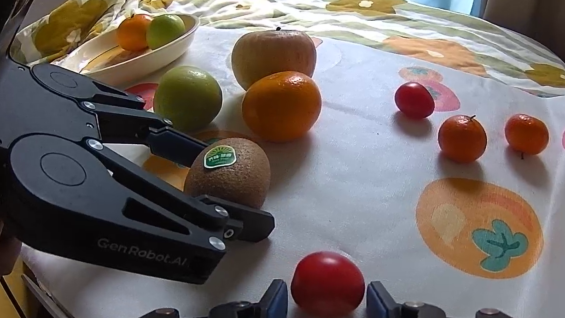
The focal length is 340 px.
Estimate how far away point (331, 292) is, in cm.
13.2
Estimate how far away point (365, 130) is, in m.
0.266
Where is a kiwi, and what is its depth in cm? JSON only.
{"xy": [236, 174], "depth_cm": 17.5}
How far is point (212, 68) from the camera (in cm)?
34.4
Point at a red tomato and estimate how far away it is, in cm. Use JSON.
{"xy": [328, 285], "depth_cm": 13.2}
